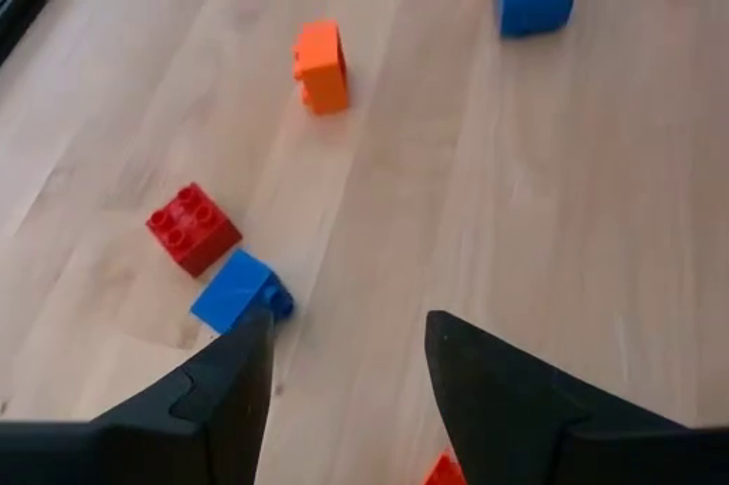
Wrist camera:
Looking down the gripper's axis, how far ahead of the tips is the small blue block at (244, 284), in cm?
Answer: 6.6 cm
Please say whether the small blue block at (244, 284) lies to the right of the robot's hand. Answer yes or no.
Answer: no
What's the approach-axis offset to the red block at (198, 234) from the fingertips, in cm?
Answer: 10.3 cm
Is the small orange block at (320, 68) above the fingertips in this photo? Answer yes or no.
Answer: yes
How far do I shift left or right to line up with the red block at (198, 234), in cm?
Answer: left by 6.0 cm
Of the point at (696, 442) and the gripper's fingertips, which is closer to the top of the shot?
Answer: the gripper's fingertips
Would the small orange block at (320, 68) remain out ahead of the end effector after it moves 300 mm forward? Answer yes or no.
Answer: no
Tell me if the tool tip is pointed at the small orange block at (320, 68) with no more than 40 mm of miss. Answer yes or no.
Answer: no
